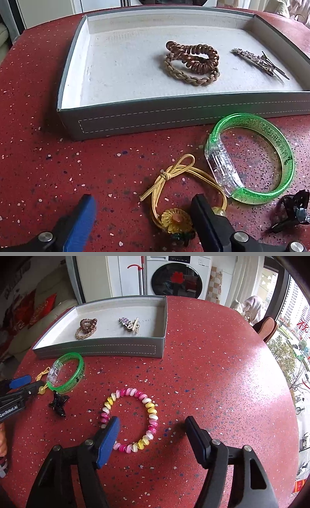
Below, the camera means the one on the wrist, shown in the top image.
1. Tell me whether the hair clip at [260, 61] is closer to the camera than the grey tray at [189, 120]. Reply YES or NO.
NO.
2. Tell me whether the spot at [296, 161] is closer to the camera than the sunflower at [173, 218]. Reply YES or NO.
NO.
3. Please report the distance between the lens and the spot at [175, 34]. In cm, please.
27cm.
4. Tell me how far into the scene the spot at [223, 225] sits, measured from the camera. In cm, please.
8cm.
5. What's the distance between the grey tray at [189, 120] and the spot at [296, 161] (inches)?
4in.
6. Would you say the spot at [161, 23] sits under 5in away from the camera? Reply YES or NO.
NO.
